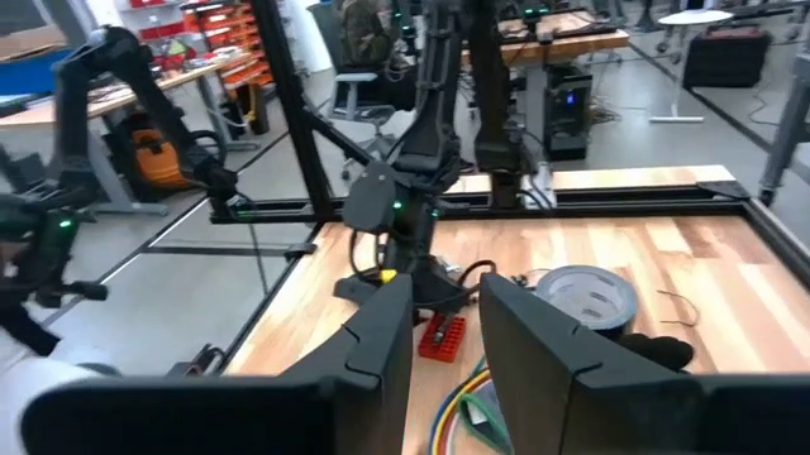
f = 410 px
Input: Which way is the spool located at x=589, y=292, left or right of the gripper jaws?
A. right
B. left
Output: A.
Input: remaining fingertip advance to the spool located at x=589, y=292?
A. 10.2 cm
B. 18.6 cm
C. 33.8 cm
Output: C.
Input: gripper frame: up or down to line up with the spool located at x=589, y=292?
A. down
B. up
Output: A.
